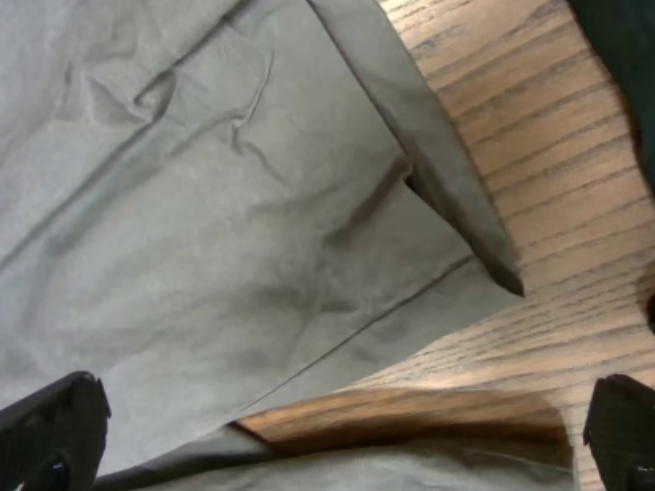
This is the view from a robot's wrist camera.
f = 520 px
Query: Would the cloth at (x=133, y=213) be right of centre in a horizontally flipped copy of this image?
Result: yes
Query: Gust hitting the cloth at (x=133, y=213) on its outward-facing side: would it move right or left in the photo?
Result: right
